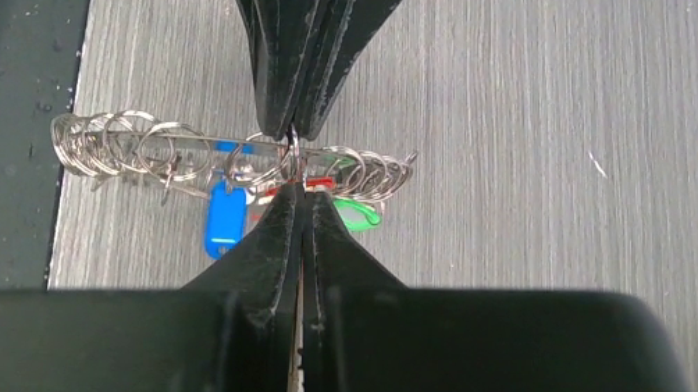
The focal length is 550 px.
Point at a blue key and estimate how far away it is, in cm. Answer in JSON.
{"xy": [224, 228], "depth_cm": 32.0}
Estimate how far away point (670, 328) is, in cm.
40.7
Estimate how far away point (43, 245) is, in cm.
30.3
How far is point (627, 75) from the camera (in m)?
0.432
